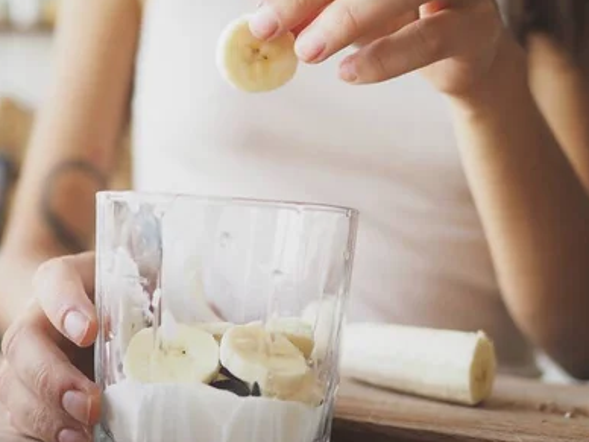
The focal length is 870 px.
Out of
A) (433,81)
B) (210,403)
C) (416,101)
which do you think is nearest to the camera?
(210,403)

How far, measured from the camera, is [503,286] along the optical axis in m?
0.79

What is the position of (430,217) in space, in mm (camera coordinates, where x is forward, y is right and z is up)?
(932, 145, 3)

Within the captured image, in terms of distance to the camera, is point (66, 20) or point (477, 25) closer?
point (477, 25)

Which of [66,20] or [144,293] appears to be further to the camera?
[66,20]

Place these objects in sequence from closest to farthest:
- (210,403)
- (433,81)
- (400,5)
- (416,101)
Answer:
1. (210,403)
2. (400,5)
3. (433,81)
4. (416,101)

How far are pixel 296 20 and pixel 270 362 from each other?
17 cm

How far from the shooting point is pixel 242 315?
14.1 inches

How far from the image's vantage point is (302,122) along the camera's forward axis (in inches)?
36.7

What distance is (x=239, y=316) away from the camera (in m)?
0.36

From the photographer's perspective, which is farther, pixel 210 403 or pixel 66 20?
pixel 66 20

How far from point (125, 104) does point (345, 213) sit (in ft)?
2.21

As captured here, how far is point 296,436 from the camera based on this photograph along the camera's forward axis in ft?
1.19

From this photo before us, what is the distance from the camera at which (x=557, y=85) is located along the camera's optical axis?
3.06 feet

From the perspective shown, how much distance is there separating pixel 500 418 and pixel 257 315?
0.64 ft

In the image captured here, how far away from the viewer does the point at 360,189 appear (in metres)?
0.93

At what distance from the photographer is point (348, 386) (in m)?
0.57

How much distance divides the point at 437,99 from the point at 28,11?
1861 mm

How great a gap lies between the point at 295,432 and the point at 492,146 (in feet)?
1.04

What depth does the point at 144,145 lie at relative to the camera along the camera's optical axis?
1.00 metres

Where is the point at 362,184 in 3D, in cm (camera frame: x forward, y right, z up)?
(93, 7, 4)

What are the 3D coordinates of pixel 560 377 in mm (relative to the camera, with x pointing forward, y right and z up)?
(1662, 502, -294)

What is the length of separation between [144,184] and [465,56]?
2.01 feet
